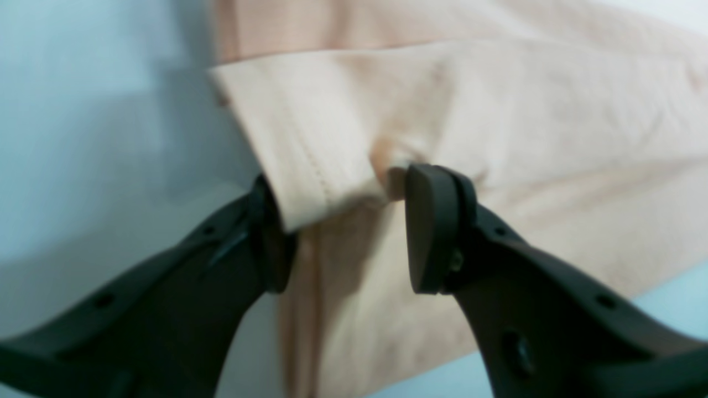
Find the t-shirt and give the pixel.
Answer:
(442, 110)

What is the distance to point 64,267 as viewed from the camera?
0.100 m

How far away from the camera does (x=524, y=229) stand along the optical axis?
147mm

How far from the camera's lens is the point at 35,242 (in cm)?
9.8
